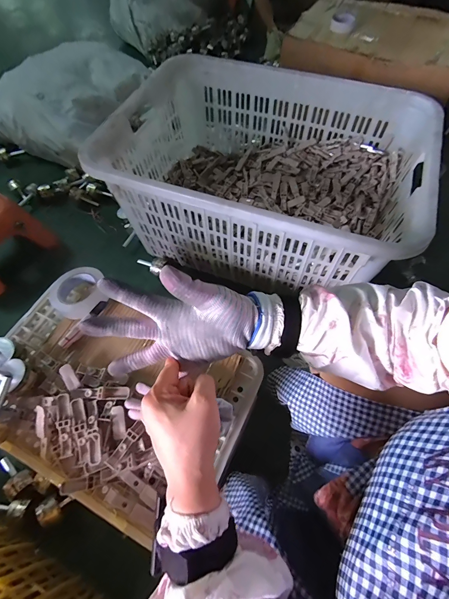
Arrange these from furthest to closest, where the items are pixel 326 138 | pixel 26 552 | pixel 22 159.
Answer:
pixel 22 159 → pixel 326 138 → pixel 26 552

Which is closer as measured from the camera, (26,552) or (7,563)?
(7,563)

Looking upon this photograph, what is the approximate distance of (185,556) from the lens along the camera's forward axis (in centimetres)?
22.6

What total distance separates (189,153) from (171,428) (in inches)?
44.48

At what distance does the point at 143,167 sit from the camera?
0.920 metres

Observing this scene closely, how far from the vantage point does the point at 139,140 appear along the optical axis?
867 mm

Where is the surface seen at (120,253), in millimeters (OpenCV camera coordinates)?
(-373, -163, 1037)

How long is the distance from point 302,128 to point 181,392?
0.951 metres

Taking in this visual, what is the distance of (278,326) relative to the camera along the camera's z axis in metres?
0.327

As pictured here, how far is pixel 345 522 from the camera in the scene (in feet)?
1.029

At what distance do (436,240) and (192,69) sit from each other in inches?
49.51

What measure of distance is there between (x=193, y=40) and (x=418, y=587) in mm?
2228

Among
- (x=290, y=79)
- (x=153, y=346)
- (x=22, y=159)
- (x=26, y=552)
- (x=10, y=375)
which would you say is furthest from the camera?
(x=22, y=159)

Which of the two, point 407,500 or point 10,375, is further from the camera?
point 10,375

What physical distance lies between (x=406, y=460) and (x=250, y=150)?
1.040m

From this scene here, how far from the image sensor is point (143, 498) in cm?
45.3

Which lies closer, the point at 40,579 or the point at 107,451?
the point at 107,451

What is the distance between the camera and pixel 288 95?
87.2cm

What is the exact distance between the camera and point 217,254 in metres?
0.825

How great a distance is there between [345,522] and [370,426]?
13.2cm

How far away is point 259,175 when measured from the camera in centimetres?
96.6

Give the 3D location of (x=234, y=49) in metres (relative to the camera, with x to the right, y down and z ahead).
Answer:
(0.059, -1.422, 1.629)

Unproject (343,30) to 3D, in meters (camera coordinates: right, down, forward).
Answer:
(0.389, -0.879, 0.928)
